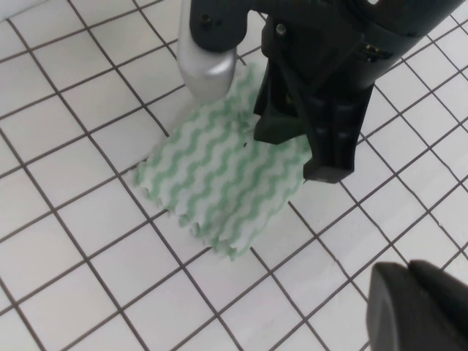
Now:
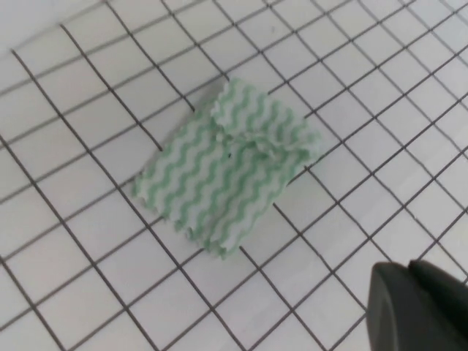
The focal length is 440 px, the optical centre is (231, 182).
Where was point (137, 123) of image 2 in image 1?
[142, 106]
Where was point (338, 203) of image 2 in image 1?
[359, 205]
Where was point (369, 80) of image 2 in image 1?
[395, 74]
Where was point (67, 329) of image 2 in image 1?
[54, 331]
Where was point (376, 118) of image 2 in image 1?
[401, 115]
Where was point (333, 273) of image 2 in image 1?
[351, 281]
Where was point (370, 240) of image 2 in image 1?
[391, 246]
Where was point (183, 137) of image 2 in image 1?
[195, 122]
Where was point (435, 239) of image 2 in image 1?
[460, 248]
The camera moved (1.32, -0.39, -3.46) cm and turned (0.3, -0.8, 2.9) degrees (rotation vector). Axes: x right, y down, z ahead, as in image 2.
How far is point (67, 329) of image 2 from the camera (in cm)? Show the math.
Same point in image 1: (54, 331)
Lens distortion: small
With the camera's turn undone = (54, 331) rotated by (-0.3, 0.8, -2.9) degrees = (69, 341)
Parallax in y = 341 - 329 = 12 px
Pixels from centre = 341 - 182 = 159 px
Depth = (focal length * move down - pixels from centre * move ahead) / parallax = (440 * (-0.39) - 159 * (-3.46)) / 12 = (-171.6 - (-550.14)) / 12 = 378.54 / 12 = 31.5 cm
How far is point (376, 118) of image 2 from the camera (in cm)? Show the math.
Same point in image 1: (401, 115)
Lens distortion: small
With the camera's turn undone = (401, 115) rotated by (-0.3, 0.8, -2.9) degrees = (404, 108)
Parallax in x = 404 - 376 = 28 px
Pixels from centre = 404 - 231 = 173 px
Depth = (focal length * move right - pixels from centre * move ahead) / parallax = (440 * 1.32 - 173 * (-3.46)) / 28 = (580.8 - (-598.58)) / 28 = 1179.38 / 28 = 42.1 cm
